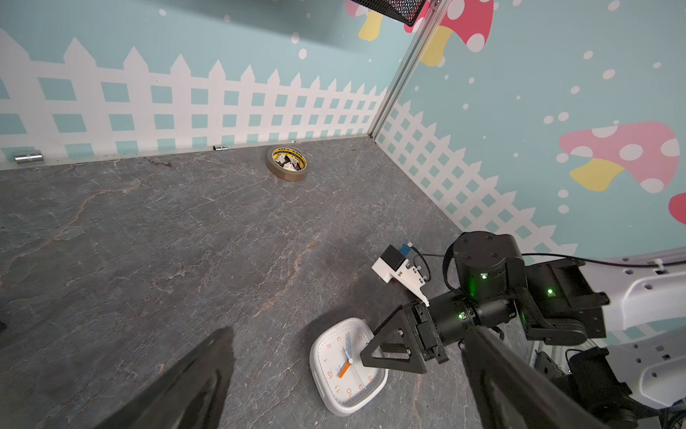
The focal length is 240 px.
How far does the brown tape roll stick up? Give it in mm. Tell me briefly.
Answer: I'd say 22 millimeters.
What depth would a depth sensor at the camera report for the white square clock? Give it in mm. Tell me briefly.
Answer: Close to 307 millimeters.
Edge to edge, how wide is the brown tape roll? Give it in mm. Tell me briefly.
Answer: It measures about 98 millimeters.
